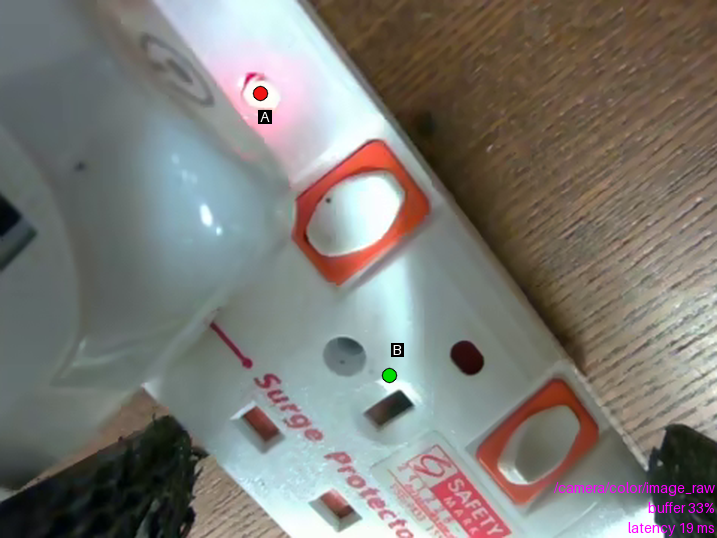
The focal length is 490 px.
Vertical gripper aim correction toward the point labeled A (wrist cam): up
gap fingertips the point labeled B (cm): 1.9
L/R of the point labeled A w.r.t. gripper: left
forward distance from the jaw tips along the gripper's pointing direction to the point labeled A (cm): 0.7
